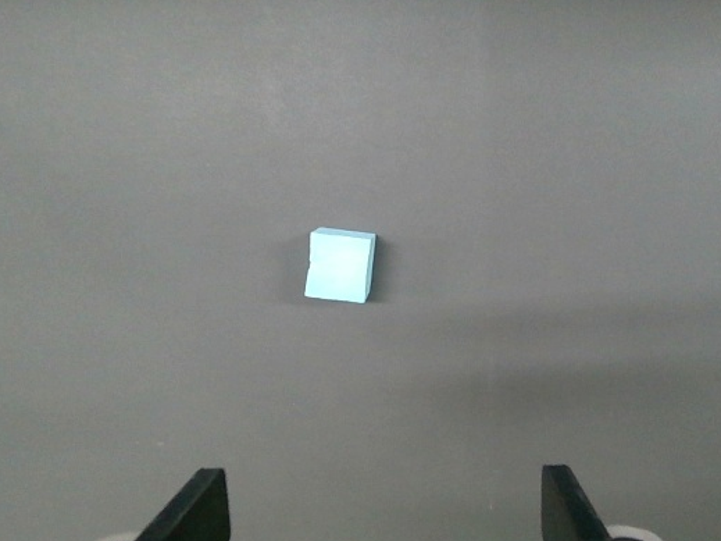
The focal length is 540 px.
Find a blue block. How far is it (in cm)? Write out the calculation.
Location: (343, 266)
Endpoints: (336, 301), (344, 229)
Size in pixels = sqrt((344 - 336)**2 + (301 - 229)**2) = 72 px
True size ~ 6.9 cm
Depth = focal length * true size / size in pixels = 540 * 6.9 / 72 = 51.8 cm
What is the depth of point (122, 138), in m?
0.536
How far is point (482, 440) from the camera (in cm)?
61.0
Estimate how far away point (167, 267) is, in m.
0.565
